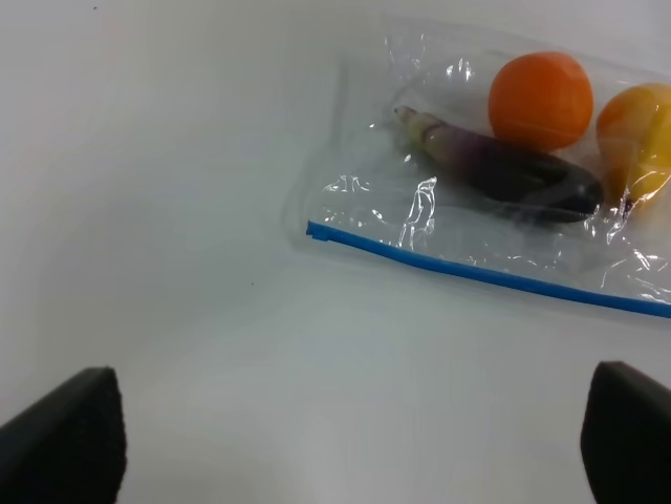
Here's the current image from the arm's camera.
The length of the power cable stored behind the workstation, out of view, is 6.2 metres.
how much to nudge the hand left or right for the bag at (x=493, y=210)
(Unit: centimetres) Return JSON. Positive means left.
=> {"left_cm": -10.8}
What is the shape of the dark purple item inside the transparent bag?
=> Elongated, with one tapered end
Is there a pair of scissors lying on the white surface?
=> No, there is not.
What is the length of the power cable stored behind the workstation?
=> The power cable is 6.2 metres long.
What's the z-distance of the bag at (x=493, y=210) from the camera? (Unit: centimetres) Return JSON.
=> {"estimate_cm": 45.7}
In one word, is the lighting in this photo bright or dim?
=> Bright
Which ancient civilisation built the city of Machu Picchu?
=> The Inca civilisation
